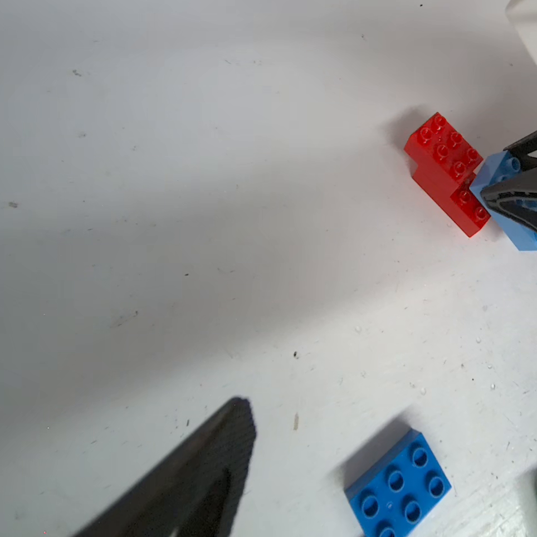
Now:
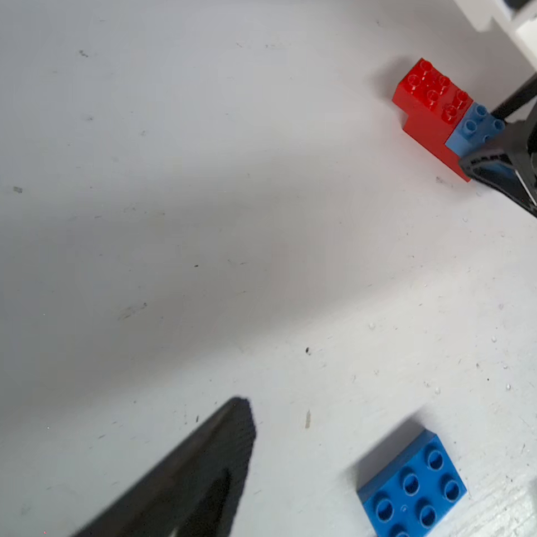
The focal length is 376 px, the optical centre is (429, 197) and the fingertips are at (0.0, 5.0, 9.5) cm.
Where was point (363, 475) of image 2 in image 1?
[350, 475]
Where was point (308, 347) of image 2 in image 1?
[296, 351]
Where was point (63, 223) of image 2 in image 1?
[57, 235]
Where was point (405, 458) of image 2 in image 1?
[391, 456]
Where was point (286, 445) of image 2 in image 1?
[275, 447]
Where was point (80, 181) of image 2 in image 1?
[73, 194]
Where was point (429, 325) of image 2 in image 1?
[415, 328]
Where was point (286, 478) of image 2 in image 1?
[275, 479]
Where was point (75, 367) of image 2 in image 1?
[68, 374]
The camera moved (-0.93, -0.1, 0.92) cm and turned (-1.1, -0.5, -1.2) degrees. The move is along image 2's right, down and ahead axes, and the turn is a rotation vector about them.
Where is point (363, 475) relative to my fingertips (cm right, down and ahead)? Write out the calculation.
Same point in image 1: (350, 475)
Lens distortion: small
Corrected for the turn = (350, 475) rotated by (1.1, 0.5, 1.2) degrees = (349, 462)
Shift in x = 349 - 363 = -14 px
Pixels from centre = 349 - 429 = -80 px
Depth = (focal length * move right - pixels from centre * move ahead) / shift = (376 * (-0.93) - (-80) * 0.92) / (-14) = (-349.68 - (-73.6)) / (-14) = -276.08 / (-14) = 19.7 cm
Right of the camera ≈ -3.5 cm
Down from the camera ≈ 13.7 cm
Offset = (right, down, depth) - fingertips = (-3.5, 13.7, 19.7) - (0.0, 5.0, 9.5) = (-3.5, 8.7, 10.2) cm
Between the fingers? no
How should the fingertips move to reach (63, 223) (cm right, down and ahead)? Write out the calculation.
Same point in image 1: (57, 235)
Lens distortion: small
Corrected for the turn = (57, 235) rotated by (1.1, 0.5, 1.2) degrees = (63, 220)
Shift in y = 220 - 223 = -3 px, too small to triangulate
Estimated depth ≈ 19.9 cm
Right of the camera = (x - centre x) * depth / focal length = (63 - 429) * 19.9 / 376 = -19.4 cm
Down from the camera = (y - centre y) * depth / focal length = (223 - 197) * 19.9 / 376 = 1.4 cm
Offset = (right, down, depth) - fingertips = (-19.4, 1.4, 19.9) - (0.0, 5.0, 9.5) = (-19.4, -3.6, 10.4) cm
Between the fingers? no
